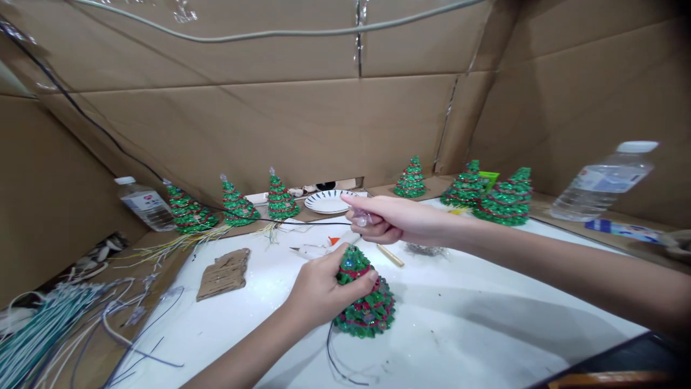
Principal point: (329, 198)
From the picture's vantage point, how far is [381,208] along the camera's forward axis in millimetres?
161

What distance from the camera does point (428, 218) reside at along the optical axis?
152mm

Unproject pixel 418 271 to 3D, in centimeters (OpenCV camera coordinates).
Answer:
(15.9, 17.4, 30.4)

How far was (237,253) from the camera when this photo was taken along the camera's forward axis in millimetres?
387

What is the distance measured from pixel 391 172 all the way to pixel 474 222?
534 millimetres

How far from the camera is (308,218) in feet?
1.674

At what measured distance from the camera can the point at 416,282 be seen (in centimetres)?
28.5

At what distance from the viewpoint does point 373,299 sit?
0.642 ft

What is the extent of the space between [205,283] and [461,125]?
0.946m

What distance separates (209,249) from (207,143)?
0.377 m

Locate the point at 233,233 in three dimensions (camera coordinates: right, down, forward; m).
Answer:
(-0.265, 0.128, 0.468)

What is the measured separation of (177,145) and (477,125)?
37.91 inches

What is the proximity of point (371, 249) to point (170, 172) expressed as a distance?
0.622 meters

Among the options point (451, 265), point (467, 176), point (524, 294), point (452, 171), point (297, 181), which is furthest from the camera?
point (452, 171)

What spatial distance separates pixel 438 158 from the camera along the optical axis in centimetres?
66.9

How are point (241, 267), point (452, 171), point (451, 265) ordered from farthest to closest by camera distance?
point (452, 171), point (241, 267), point (451, 265)

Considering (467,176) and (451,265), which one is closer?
(451,265)

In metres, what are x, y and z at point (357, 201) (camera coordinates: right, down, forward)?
(0.027, 0.004, 0.170)

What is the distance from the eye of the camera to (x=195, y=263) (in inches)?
14.97

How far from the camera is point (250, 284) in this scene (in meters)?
0.309

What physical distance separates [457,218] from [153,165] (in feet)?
2.317

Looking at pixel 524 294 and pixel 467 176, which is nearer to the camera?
pixel 524 294
